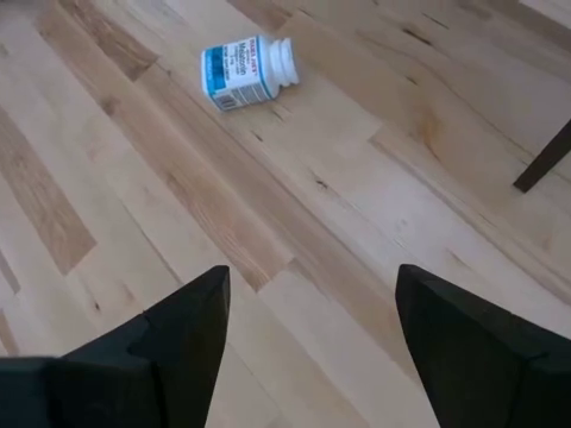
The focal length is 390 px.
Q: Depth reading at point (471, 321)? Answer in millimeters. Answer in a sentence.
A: The estimated depth of point (471, 321) from the camera is 72 millimetres.
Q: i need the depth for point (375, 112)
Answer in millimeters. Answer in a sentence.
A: The z-distance from the camera to point (375, 112) is 335 millimetres.
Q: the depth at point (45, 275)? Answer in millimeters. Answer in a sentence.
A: Relative to the camera, point (45, 275) sits at a depth of 377 millimetres.
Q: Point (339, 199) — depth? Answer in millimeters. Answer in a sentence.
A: The depth at point (339, 199) is 323 millimetres.
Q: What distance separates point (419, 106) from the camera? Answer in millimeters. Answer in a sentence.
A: Relative to the camera, point (419, 106) sits at a depth of 326 millimetres.
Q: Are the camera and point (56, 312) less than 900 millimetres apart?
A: yes
